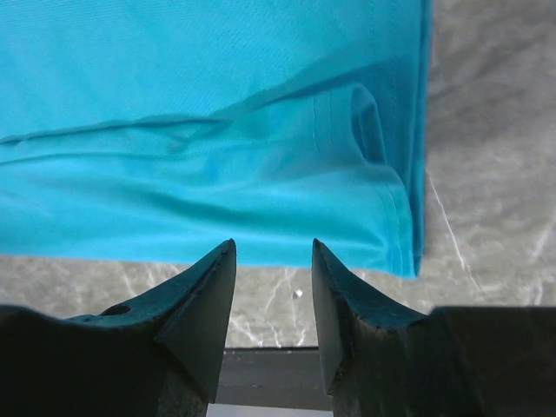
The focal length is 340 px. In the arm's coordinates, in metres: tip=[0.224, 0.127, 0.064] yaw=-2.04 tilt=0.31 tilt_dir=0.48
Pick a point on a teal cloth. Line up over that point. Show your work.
Teal cloth: pixel (170, 128)
Going straight down, the gripper lands at: (298, 187)
Gap right in the image ~ -0.073 m
Gap up in the image ~ 0.023 m
Image right, in the arm's axes = (cos(yaw), sin(yaw)) = (cos(-2.04), sin(-2.04)) = (-0.452, -0.892)
Image up, in the arm's axes = (-sin(yaw), cos(yaw)) = (0.892, -0.452)
Move = gap right * image right + gap up * image up = -0.073 * (-0.452, -0.892) + 0.023 * (0.892, -0.452) = (0.054, 0.055) m
Target = tip + move = (0.224, 0.127) + (0.054, 0.055) = (0.278, 0.182) m
Distance to move = sqrt(0.054**2 + 0.055**2) = 0.077 m
Lined up before moving (within 0.02 m)? 0.077 >= 0.02, so no
